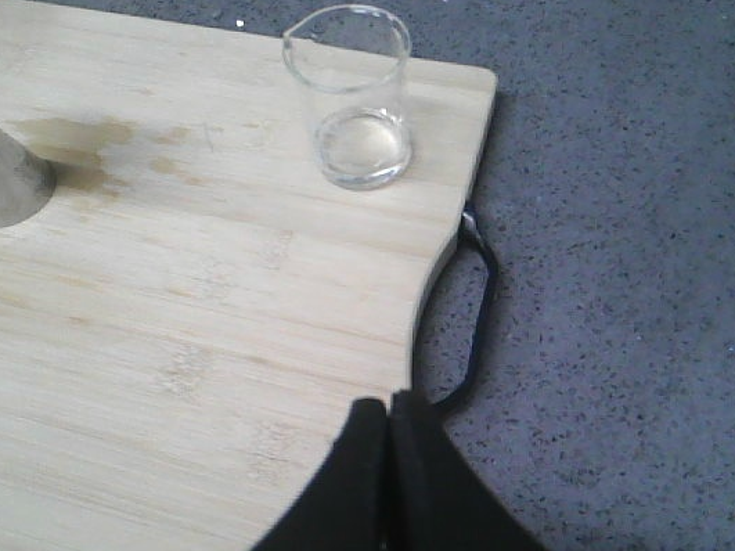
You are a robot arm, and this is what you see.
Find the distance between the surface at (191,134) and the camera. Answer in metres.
Along the camera's viewing axis, the surface at (191,134) is 0.319 metres out.
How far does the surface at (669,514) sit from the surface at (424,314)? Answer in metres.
Measured point to point, the surface at (424,314) and the surface at (669,514) are 0.113 metres apart.
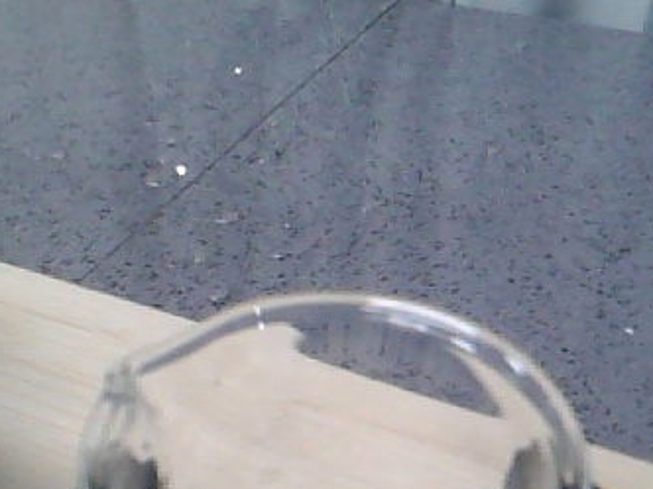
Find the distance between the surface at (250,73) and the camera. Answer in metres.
Along the camera's viewing axis, the surface at (250,73) is 0.465 metres out.
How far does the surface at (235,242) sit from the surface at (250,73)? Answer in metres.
Measured point to point, the surface at (250,73) and the surface at (235,242) are 0.145 metres apart.
